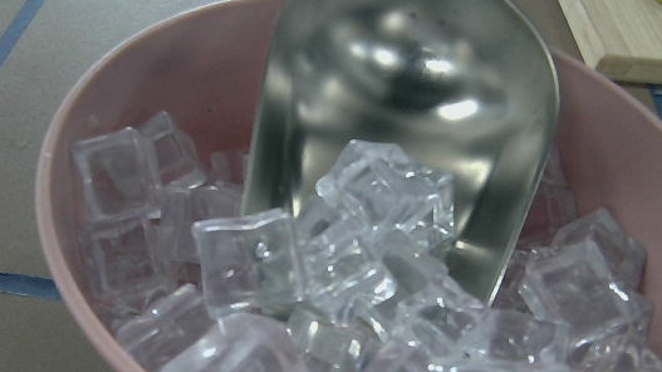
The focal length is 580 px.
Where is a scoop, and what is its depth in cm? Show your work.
Location: (395, 48)
Opposite edges: (267, 59), (544, 161)
Size in the image = sqrt((544 - 267)^2 + (161 - 59)^2) = 295 px
Real size ≈ 10.2 cm
Distance = focal length * real size / size in the image = 580 * 10.2 / 295 = 20.1 cm
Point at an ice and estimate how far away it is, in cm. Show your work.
Location: (253, 270)
Opposite edges: (202, 272), (298, 257)
Size in the image = sqrt((298 - 202)^2 + (272 - 257)^2) = 97 px
Real size ≈ 2.9 cm
Distance = focal length * real size / size in the image = 580 * 2.9 / 97 = 17.3 cm
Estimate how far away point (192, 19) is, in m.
0.209
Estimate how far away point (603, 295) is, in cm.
18.5
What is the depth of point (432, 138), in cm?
21.6
